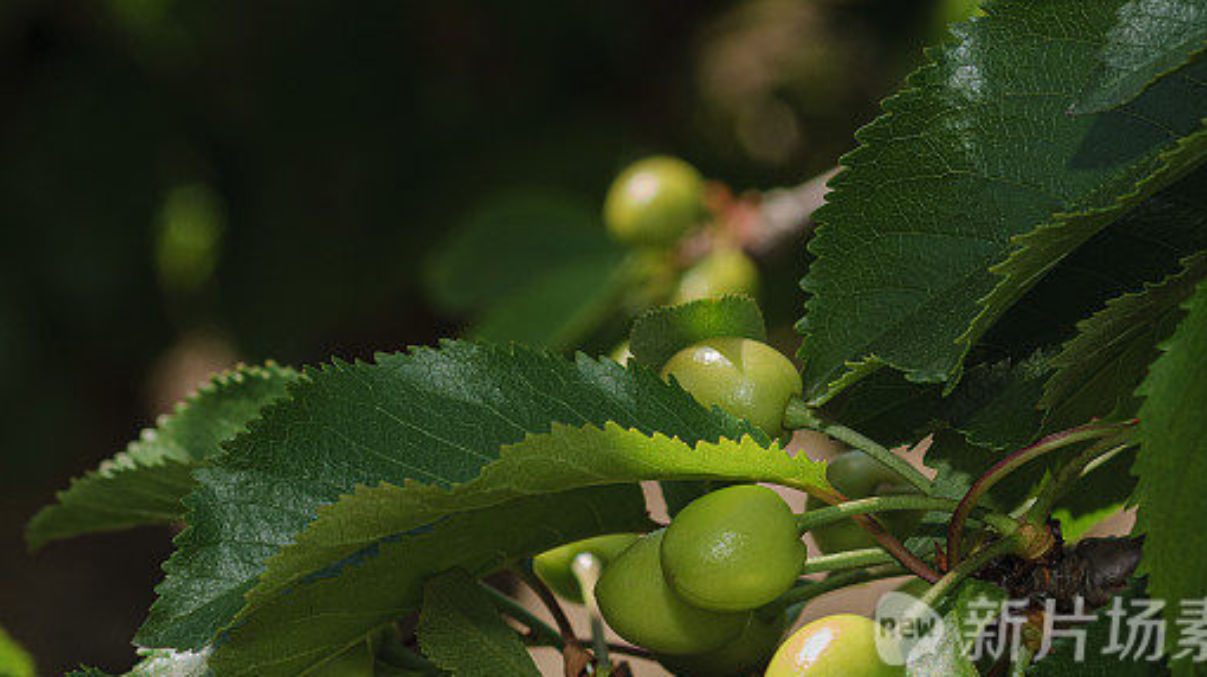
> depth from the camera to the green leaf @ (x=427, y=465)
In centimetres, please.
approx. 26.1 centimetres
